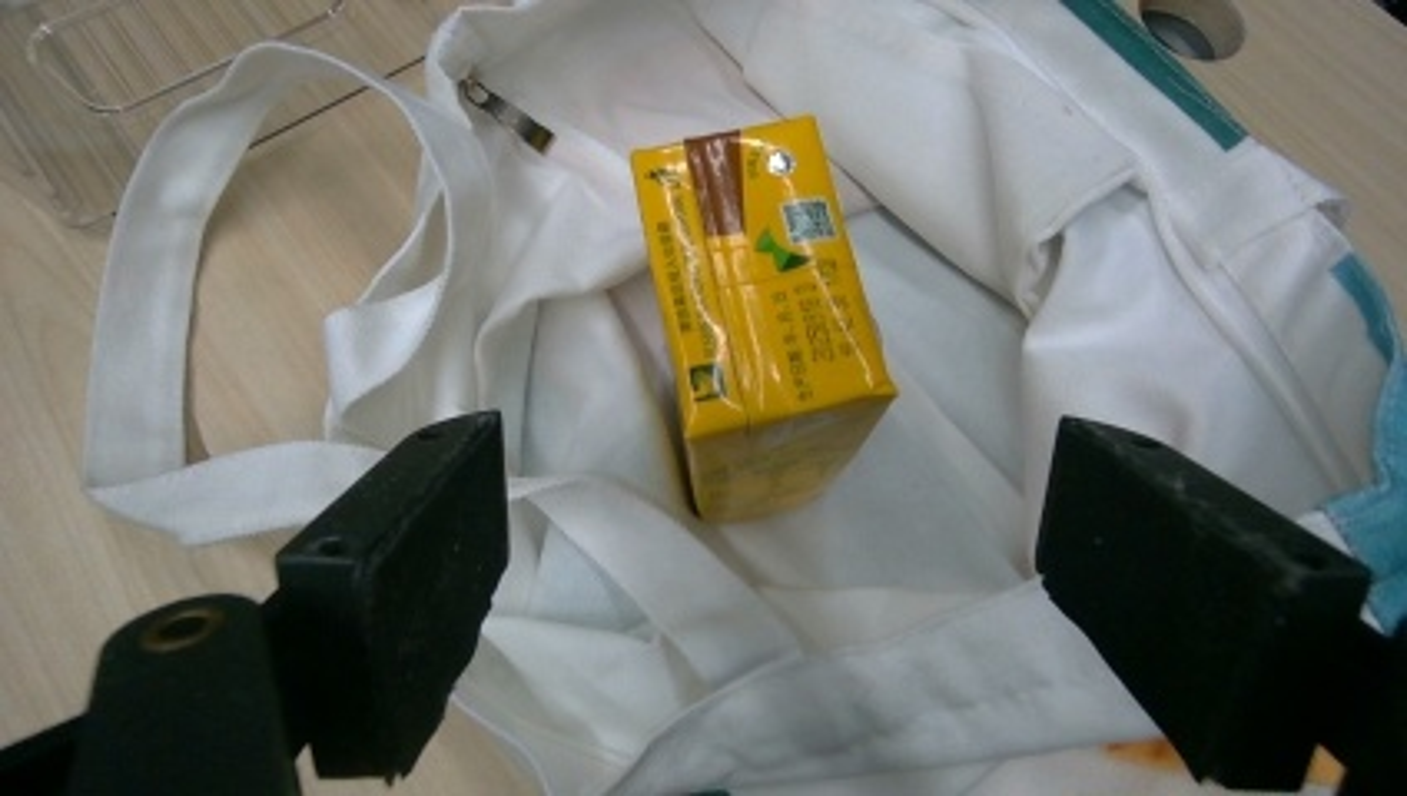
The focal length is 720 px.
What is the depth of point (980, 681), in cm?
16.4
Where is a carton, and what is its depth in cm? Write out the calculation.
Location: (764, 306)
Edge pixels: (667, 339), (863, 301)
Span in pixels = √((863 − 667)² + (339 − 301)²) = 200 px
Real span ≈ 3.8 cm
Depth = focal length × real span / span in pixels = 720 × 3.8 / 200 = 13.7 cm
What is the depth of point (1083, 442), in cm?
8.7
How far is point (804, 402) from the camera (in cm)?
13.2
